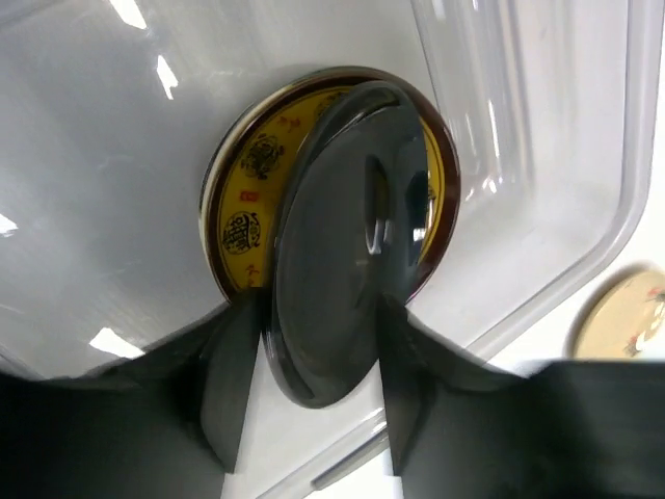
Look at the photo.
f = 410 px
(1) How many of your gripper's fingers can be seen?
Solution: Two fingers
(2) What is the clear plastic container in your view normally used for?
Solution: It is normally used for holding or storing things.
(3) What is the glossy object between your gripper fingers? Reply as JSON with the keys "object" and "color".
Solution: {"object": "plate", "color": "black"}
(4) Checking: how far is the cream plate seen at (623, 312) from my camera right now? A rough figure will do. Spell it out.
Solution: Forty-seven centimetres
